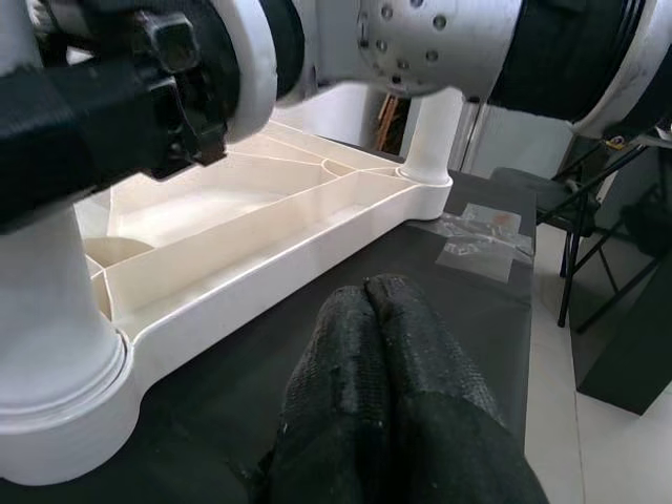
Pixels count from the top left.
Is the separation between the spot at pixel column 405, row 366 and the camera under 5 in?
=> Yes
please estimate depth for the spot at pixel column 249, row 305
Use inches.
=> Estimated at 11 in.
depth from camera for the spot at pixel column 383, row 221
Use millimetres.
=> Roughly 398 mm from the viewpoint.
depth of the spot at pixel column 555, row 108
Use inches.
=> The camera is 6 in from the spot at pixel column 555, row 108.
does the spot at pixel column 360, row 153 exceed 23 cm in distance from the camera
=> Yes
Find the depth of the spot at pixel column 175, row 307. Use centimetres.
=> 28 cm or so.
